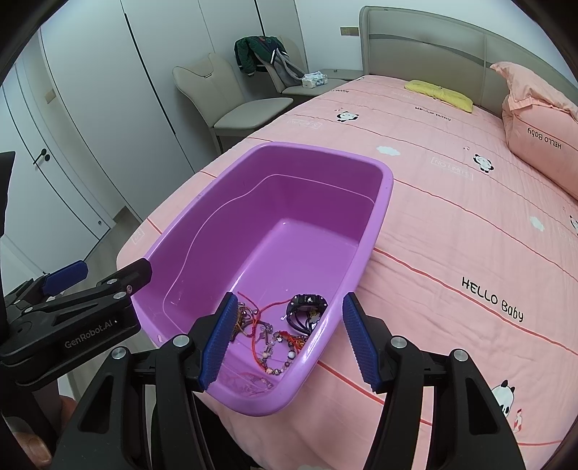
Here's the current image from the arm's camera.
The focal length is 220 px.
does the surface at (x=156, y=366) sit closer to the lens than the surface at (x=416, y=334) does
Yep.
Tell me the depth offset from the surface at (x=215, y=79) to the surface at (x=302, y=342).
Around -69cm, I think.
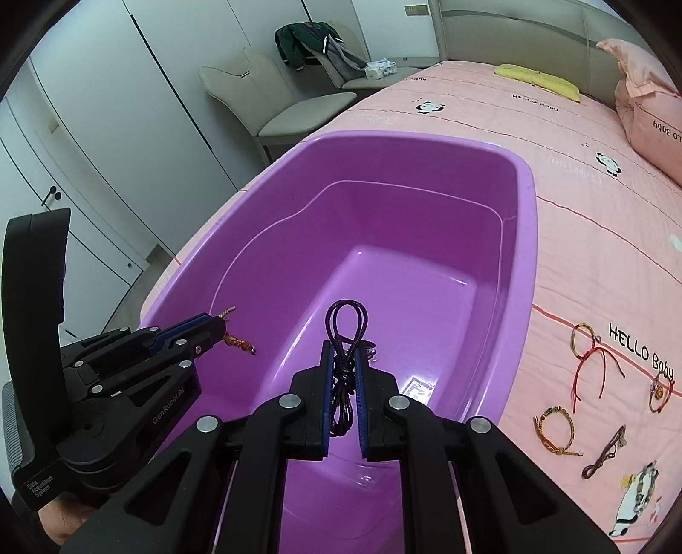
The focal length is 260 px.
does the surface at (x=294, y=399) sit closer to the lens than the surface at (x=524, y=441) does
Yep.
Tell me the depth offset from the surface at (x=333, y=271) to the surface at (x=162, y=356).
Around -27cm, I think.
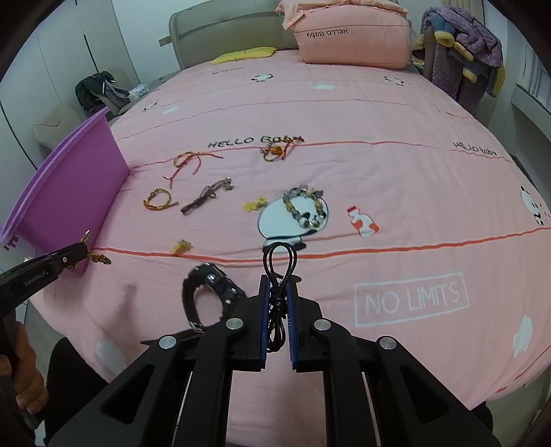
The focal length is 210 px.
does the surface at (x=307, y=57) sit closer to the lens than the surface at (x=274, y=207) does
Nope.
